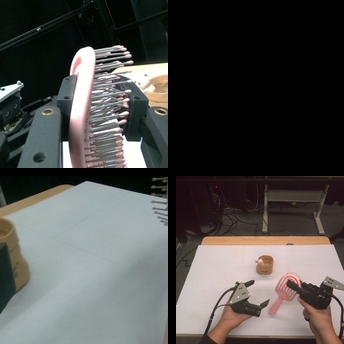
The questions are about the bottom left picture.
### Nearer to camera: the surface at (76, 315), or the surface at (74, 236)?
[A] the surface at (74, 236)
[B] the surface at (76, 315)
B

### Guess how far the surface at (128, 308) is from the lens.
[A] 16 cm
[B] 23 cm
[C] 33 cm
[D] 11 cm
B

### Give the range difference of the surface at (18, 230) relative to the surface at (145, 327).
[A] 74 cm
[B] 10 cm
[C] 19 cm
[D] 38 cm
C

